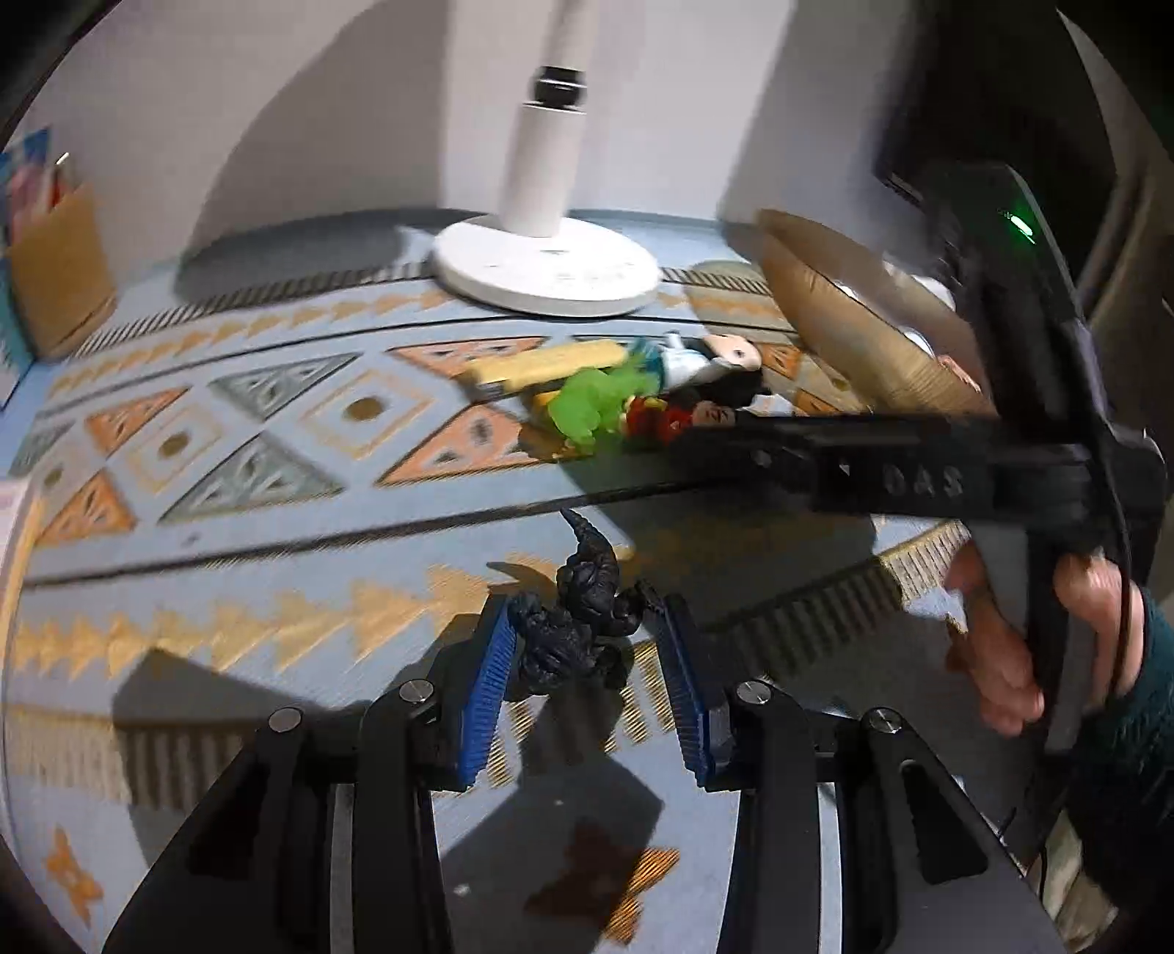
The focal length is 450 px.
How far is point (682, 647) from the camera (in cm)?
9.0
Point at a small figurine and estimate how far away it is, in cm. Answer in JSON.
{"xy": [569, 641], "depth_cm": 11.0}
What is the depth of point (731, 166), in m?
0.35
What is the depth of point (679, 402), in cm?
19.0
